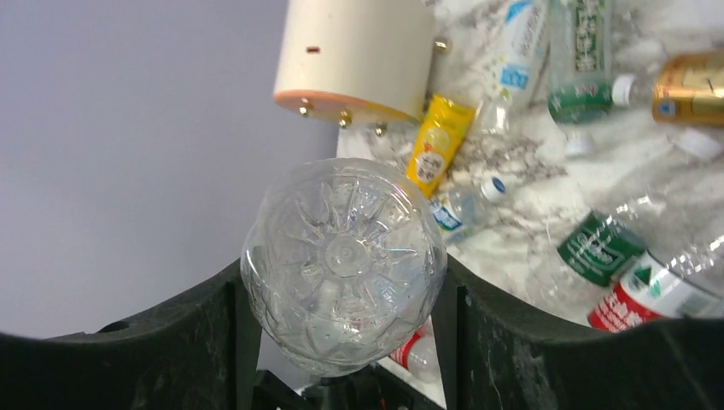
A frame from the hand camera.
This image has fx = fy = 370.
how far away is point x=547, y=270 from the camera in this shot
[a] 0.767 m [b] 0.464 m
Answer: [b] 0.464 m
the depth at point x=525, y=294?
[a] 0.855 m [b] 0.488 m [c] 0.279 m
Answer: [b] 0.488 m
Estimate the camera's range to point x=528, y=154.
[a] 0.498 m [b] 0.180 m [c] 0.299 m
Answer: [a] 0.498 m
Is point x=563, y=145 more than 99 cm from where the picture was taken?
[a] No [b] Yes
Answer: [a] No
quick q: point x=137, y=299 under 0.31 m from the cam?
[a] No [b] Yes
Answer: [a] No
